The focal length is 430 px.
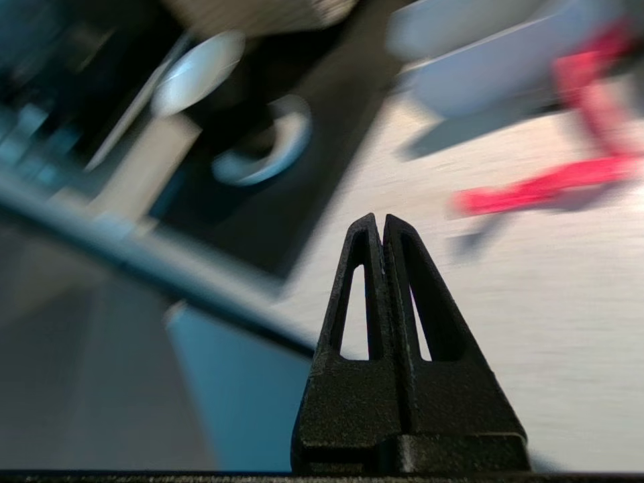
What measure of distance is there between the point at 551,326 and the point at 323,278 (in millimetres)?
180

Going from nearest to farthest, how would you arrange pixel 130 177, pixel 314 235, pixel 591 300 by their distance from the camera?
1. pixel 591 300
2. pixel 314 235
3. pixel 130 177

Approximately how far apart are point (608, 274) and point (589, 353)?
5.1cm

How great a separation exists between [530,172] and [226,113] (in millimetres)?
297

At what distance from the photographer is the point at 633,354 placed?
0.226 m

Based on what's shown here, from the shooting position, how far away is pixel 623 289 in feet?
0.800

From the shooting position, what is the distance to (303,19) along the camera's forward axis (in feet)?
1.697

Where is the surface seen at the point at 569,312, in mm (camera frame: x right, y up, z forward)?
(151, -43, 254)

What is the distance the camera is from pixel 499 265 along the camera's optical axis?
29.2 centimetres

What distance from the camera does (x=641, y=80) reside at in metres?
0.300

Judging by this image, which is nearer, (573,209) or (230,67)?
(573,209)

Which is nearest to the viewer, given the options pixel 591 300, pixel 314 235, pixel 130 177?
pixel 591 300

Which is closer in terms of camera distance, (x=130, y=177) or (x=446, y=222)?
(x=446, y=222)

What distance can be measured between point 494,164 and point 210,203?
1.056 feet

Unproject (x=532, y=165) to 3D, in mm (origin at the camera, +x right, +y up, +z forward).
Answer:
(158, 57, 315)

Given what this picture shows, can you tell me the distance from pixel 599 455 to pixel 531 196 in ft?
0.540

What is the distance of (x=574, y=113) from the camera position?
315 millimetres

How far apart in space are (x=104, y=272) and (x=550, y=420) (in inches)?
19.64

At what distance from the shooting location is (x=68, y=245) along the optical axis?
52.4 cm

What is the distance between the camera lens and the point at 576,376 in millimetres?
235

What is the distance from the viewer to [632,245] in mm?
252

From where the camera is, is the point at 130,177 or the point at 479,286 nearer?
the point at 479,286

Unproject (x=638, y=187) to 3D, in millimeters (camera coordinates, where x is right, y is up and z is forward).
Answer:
(205, 35, 267)
